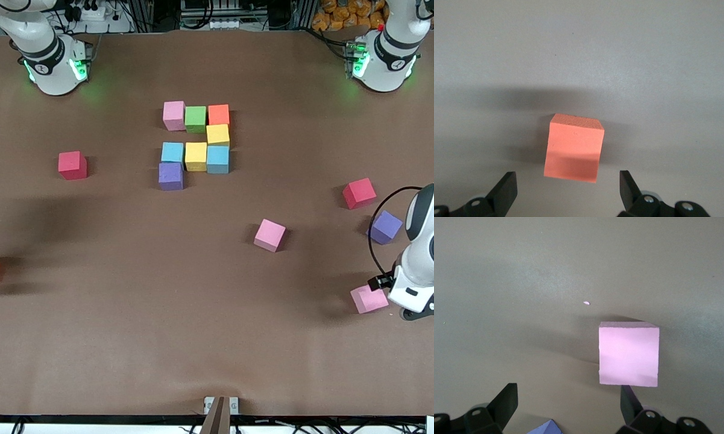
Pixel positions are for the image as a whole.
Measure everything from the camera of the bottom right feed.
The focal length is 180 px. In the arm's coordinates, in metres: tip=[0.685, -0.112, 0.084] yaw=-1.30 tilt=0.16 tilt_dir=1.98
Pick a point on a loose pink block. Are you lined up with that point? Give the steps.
Loose pink block: at (629, 353)
Where the gripper would land: (583, 363)
Offset right in the image ≈ 0.057 m
Offset up in the image ≈ 0.033 m
Image right, in the arm's axes = (cos(yaw), sin(yaw)) = (cos(-1.30), sin(-1.30)) = (0.267, -0.964)
Image up, in the arm's axes = (-sin(yaw), cos(yaw)) = (0.964, 0.267)
Move = offset right · image right + offset up · image up = 0.057 · (0.267, -0.964) + 0.033 · (0.964, 0.267) = (0.047, -0.046) m
Goal = tip + move = (0.685, -0.112) + (0.047, -0.046) = (0.732, -0.158) m
Length of the move = √(0.047² + (-0.046)²) = 0.066 m
Lined up (within 0.02 m)? 0.066 ≥ 0.02, so no
